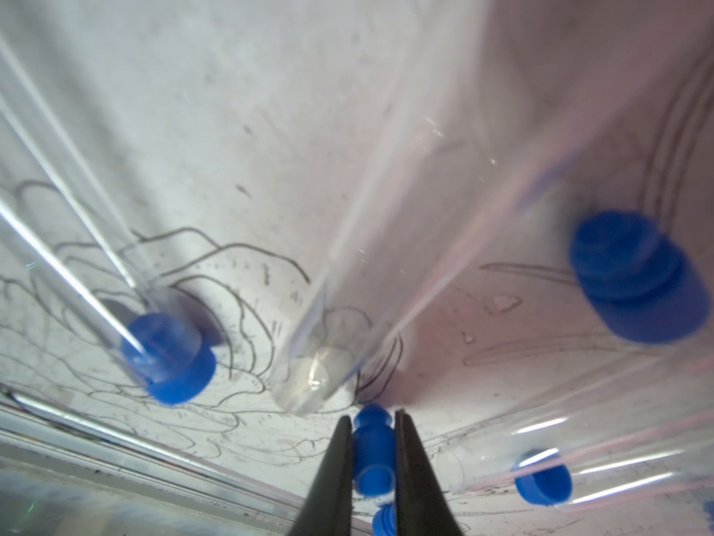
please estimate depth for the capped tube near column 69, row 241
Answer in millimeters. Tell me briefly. The capped tube near column 69, row 241 lies at roughly 66 mm from the camera.
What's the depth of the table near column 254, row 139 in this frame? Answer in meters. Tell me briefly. The distance between the lens and the table near column 254, row 139 is 0.048 m.
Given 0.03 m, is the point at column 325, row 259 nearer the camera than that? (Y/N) N
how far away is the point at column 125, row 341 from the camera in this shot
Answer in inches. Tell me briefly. The depth of the point at column 125, row 341 is 2.7 in.
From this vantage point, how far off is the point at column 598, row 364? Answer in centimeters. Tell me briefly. In camera coordinates, the point at column 598, row 364 has a depth of 7.9 cm.
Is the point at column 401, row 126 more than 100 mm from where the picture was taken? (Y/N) N
